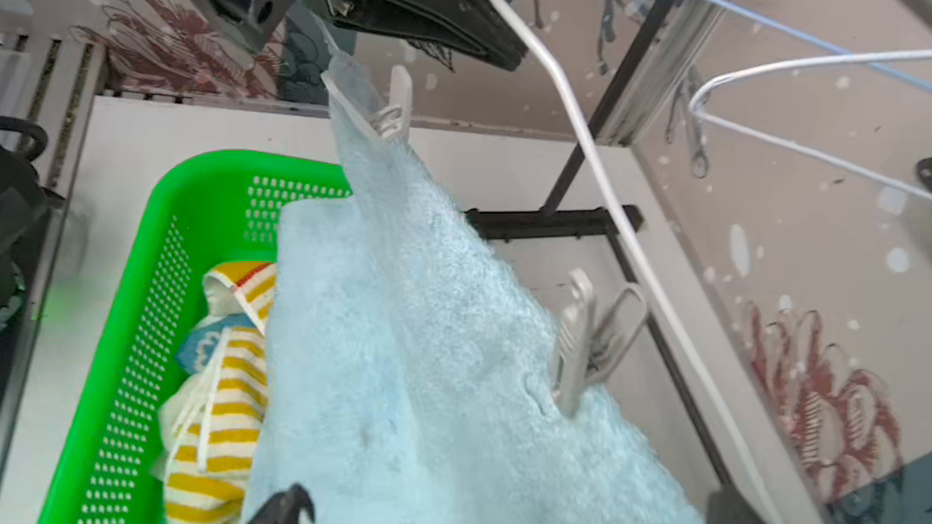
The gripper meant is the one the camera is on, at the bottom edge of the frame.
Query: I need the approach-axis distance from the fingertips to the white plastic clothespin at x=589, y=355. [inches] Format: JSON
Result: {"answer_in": 4.1}
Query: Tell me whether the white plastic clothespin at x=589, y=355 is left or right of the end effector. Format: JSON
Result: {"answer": "right"}
